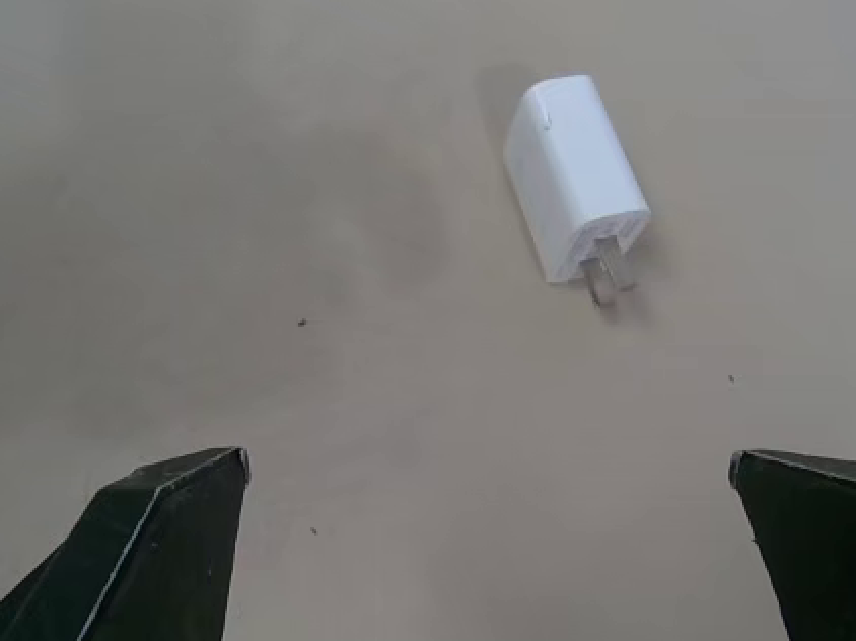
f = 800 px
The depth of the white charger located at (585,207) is 9 inches.
